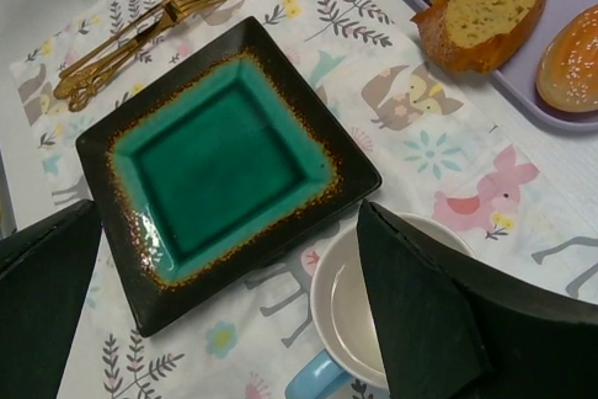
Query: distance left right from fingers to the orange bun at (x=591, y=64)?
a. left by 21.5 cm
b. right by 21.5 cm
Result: b. right by 21.5 cm
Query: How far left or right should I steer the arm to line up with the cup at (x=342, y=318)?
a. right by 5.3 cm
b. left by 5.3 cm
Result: a. right by 5.3 cm
